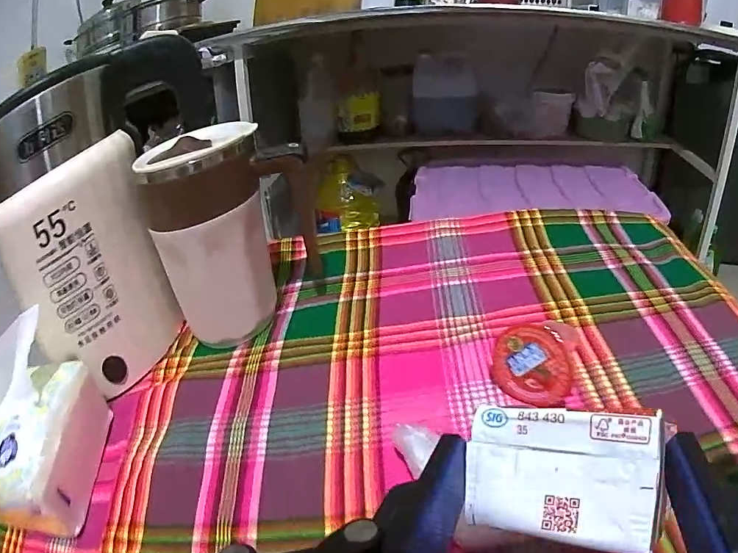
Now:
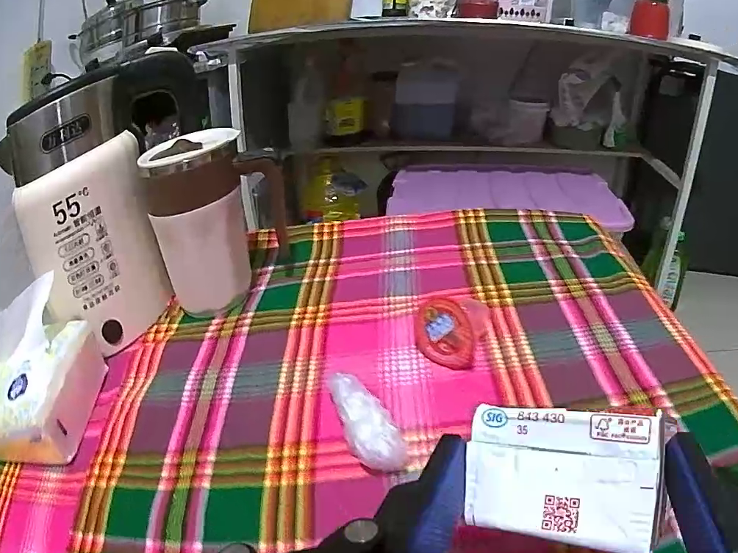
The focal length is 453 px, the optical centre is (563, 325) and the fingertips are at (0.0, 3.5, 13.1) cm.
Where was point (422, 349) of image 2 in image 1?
[501, 384]
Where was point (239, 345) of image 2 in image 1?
[270, 384]
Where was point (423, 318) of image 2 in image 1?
[504, 348]
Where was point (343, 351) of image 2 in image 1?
[402, 389]
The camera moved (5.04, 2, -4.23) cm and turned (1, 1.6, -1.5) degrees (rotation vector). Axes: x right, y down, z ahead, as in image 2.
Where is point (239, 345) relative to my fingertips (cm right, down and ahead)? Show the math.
In image 1: (270, 384)
Lens distortion: too large to triangulate
Depth ≈ 26.2 cm
Right of the camera ≈ -23.0 cm
Down from the camera ≈ 1.4 cm
Offset = (right, down, depth) - fingertips = (-23.0, 1.4, 26.2) - (0.0, 3.5, 13.1) = (-23.0, -2.1, 13.1) cm
Would the fingertips close on that exact spot? no
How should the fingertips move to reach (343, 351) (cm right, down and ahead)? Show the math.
In image 1: (402, 389)
Lens distortion: too large to triangulate
Depth ≈ 27.7 cm
Right of the camera ≈ -14.7 cm
Down from the camera ≈ 1.7 cm
Offset = (right, down, depth) - fingertips = (-14.7, 1.7, 27.7) - (0.0, 3.5, 13.1) = (-14.7, -1.8, 14.6) cm
Would the fingertips close on that exact spot? no
